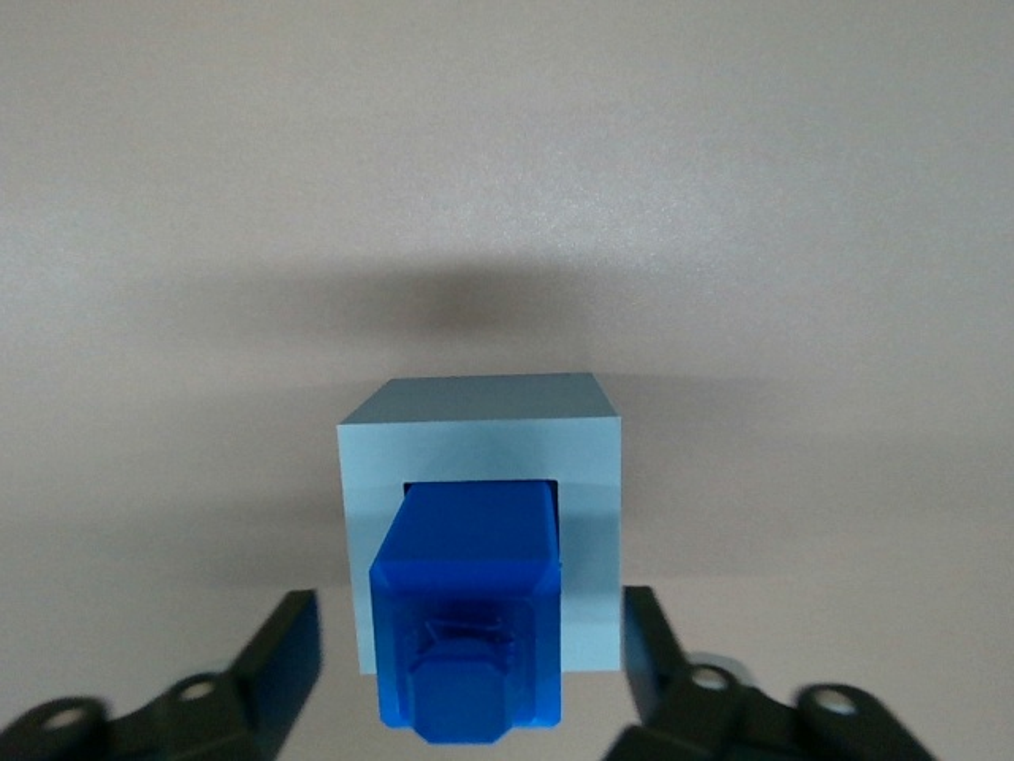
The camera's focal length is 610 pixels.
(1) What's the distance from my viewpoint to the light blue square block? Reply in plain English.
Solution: 194 millimetres.
